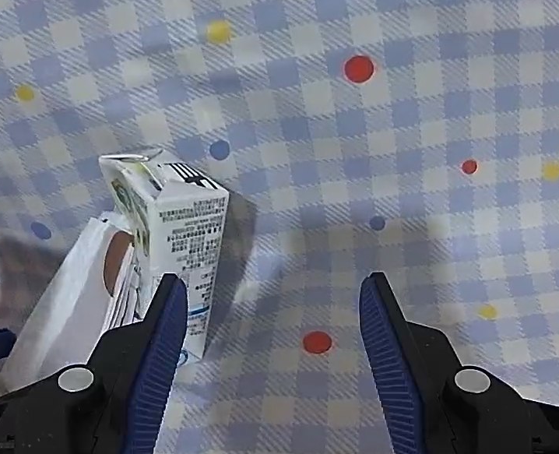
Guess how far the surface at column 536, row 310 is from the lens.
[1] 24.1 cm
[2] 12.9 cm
[1]
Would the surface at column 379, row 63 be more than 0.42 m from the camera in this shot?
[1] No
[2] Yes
[1]
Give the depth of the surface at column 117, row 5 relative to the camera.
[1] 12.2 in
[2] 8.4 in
[2]
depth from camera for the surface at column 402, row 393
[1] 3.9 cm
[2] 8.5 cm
[2]
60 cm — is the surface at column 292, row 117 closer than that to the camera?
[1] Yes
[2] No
[1]
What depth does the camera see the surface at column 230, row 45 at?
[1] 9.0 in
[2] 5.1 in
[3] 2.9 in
[1]
